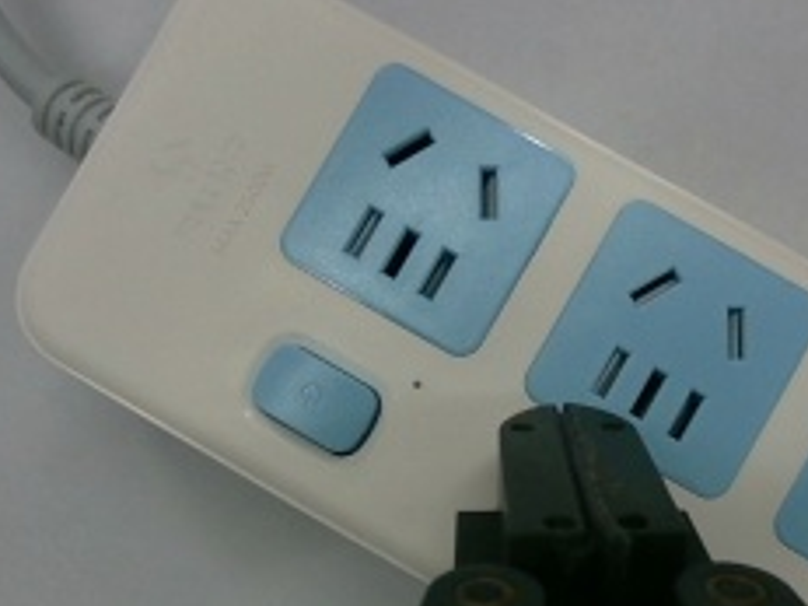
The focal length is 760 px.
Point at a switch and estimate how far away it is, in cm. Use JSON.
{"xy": [320, 401], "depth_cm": 11.5}
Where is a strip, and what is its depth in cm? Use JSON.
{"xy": [582, 313], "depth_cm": 11.9}
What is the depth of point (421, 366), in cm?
11.7
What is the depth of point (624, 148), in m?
0.146
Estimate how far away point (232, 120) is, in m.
0.117
